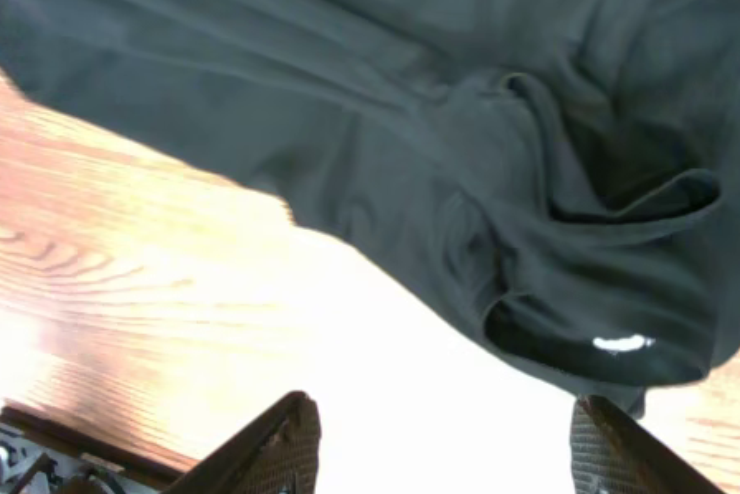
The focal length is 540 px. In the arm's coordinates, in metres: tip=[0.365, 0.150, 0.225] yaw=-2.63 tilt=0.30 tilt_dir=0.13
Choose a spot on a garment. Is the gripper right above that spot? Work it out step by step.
Garment: at (564, 121)
Where the gripper would land: (551, 175)
Gap right in the picture ~ 0.005 m
Gap up in the picture ~ 0.027 m
Picture right, in the arm's axes = (cos(yaw), sin(yaw)) = (cos(-2.63), sin(-2.63)) = (-0.872, -0.490)
Picture up, in the arm's axes = (-sin(yaw), cos(yaw)) = (0.490, -0.872)
Move = gap right * picture right + gap up * picture up = 0.005 * (-0.872, -0.490) + 0.027 * (0.490, -0.872) = (0.009, -0.026) m
Target = tip + move = (0.365, 0.150) + (0.009, -0.026) = (0.374, 0.124) m
Length of the move = sqrt(0.009**2 + (-0.026)**2) = 0.028 m
Lined up (within 0.02 m)? 0.028 >= 0.02, so no
